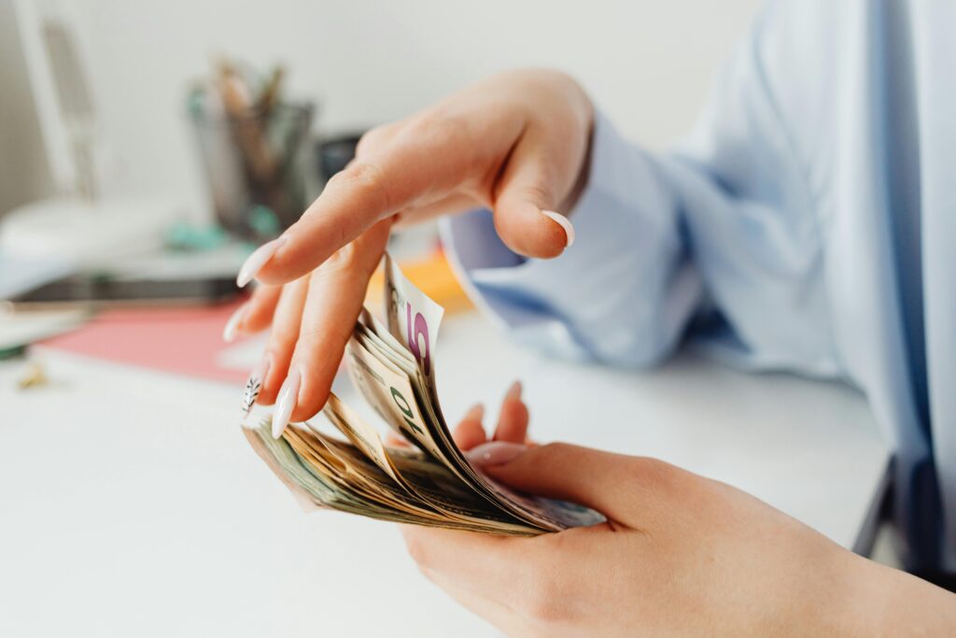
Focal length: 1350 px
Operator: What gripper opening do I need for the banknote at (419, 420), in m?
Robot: 0.116 meters
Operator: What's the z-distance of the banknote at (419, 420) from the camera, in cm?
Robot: 60.9 centimeters
